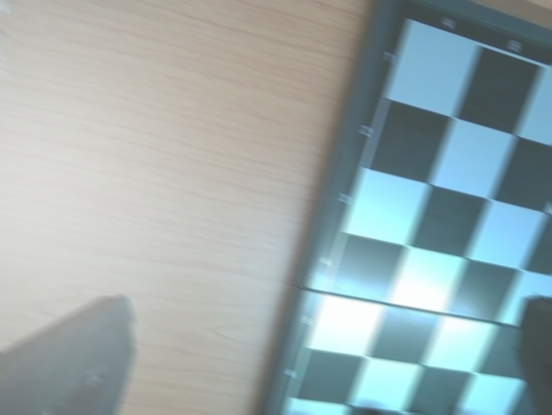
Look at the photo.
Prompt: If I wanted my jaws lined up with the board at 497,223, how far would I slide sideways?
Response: Right 8.3 centimetres

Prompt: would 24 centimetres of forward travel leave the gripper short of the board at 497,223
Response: No

